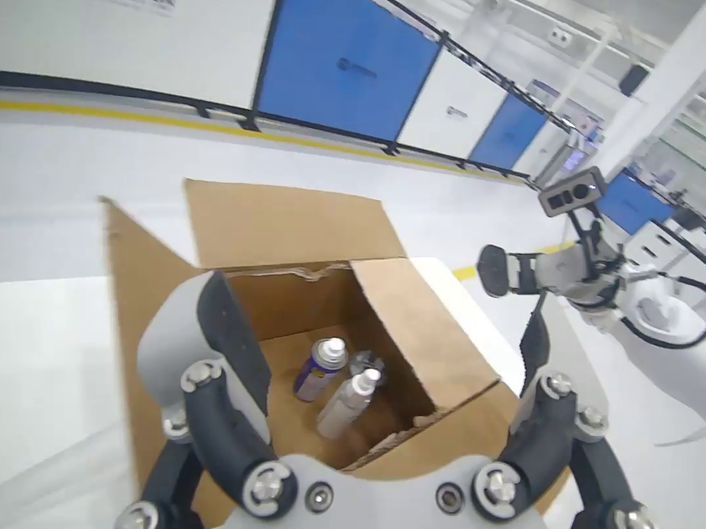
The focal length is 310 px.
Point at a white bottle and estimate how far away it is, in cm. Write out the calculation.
Position in the image: (353, 396)
Opposite edges: (336, 390), (360, 413)
Size in the image = sqrt((360 - 336)^2 + (413 - 390)^2) = 33 px
Actual size: about 3.9 cm
Depth = focal length * actual size / size in the image = 310 * 3.9 / 33 = 36.6 cm
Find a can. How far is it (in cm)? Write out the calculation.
Position in the image: (327, 358)
Opposite edges: (306, 361), (334, 376)
Size in the image = sqrt((334 - 306)^2 + (376 - 361)^2) = 32 px
Actual size: about 4.0 cm
Depth = focal length * actual size / size in the image = 310 * 4.0 / 32 = 38.8 cm
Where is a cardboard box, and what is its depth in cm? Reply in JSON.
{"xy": [315, 265], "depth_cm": 40.2}
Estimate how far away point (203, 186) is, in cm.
36.1
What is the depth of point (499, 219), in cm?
325.9
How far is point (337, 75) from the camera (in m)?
2.266
